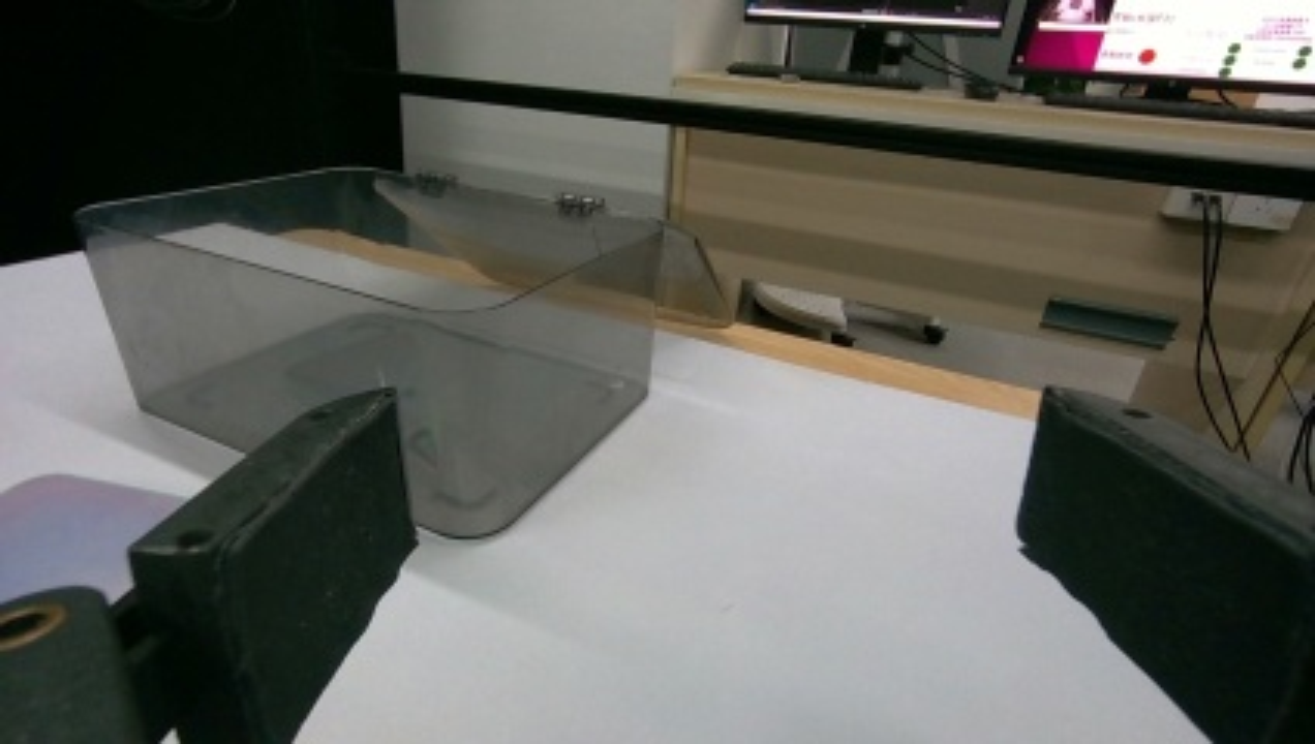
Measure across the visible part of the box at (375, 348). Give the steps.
Real size ≈ 25.4 cm
Opposite edges: (109, 314), (648, 383)
Size in the image = √((648 − 109)² + (383 − 314)²) = 543 px
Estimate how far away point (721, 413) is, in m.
0.372
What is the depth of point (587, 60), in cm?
145.1
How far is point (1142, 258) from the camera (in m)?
1.200
